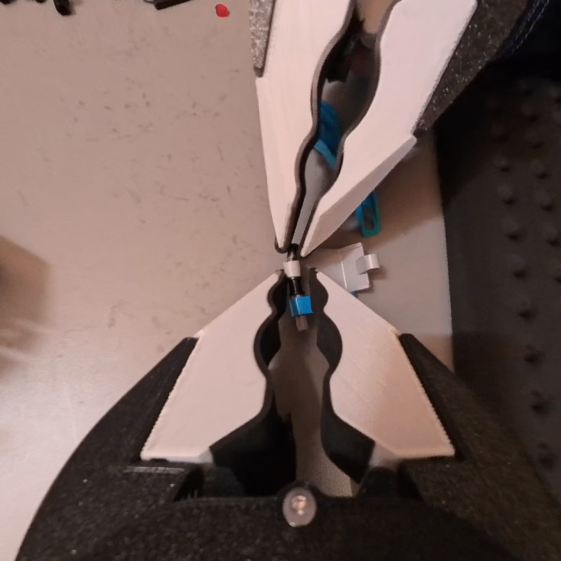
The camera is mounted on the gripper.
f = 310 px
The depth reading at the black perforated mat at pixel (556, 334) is 14.0 centimetres.
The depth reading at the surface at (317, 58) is 11.4 centimetres.
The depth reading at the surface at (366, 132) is 11.8 centimetres.
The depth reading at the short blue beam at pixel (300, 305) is 14.1 centimetres.
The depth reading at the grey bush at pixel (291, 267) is 13.9 centimetres.
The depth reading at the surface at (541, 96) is 19.8 centimetres.
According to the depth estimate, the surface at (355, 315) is 10.2 centimetres from the camera.
